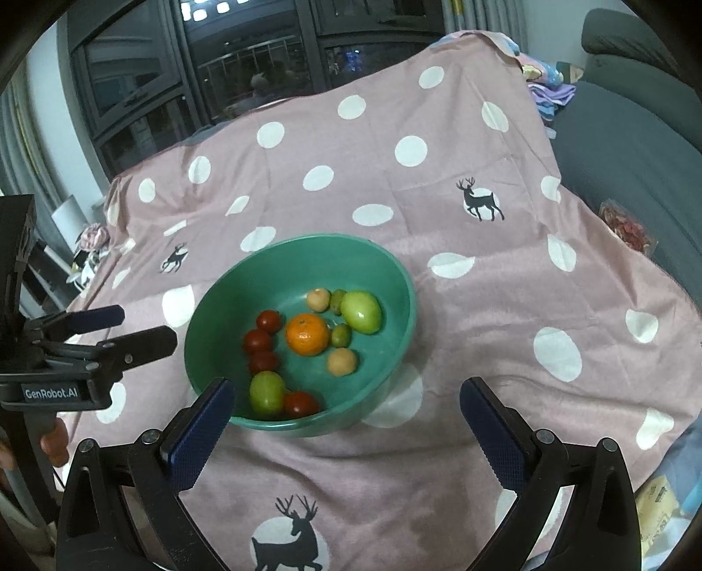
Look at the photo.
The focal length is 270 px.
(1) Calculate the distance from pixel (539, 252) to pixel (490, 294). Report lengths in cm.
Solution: Roughly 12.6 centimeters in a straight line.
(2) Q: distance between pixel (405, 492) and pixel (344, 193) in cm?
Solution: Roughly 48.4 centimeters in a straight line.
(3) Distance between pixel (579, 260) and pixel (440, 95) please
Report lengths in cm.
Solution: Close to 41.5 centimeters.
